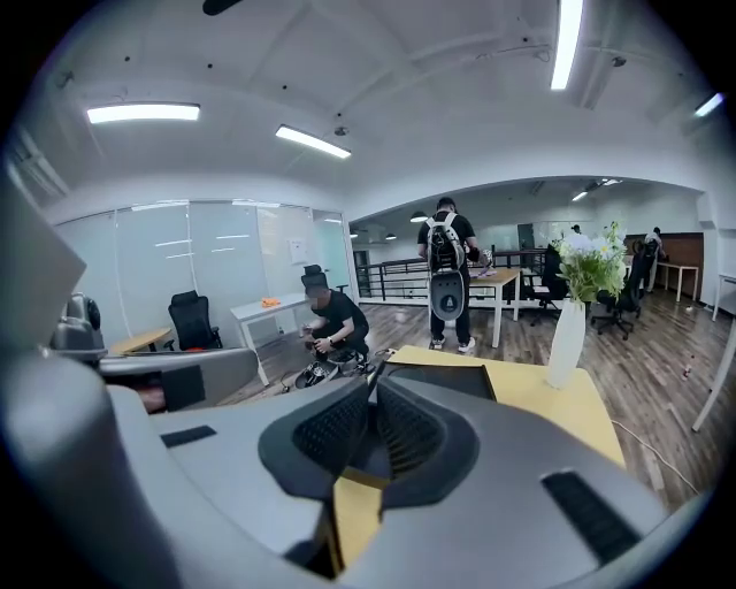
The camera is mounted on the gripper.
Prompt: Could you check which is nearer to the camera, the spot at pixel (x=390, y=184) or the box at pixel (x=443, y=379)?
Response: I'd say the box at pixel (x=443, y=379).

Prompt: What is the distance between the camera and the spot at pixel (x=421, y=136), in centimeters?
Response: I'd say 235.9 cm.

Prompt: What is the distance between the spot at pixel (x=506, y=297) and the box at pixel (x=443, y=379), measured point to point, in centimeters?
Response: It comes to 299.7 cm.

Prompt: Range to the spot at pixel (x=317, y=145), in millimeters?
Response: 1823 mm or so.

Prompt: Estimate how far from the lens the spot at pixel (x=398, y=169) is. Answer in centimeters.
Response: The camera is 283.7 cm from the spot at pixel (x=398, y=169).

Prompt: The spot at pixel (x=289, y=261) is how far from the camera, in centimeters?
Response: 277.6 cm or so.

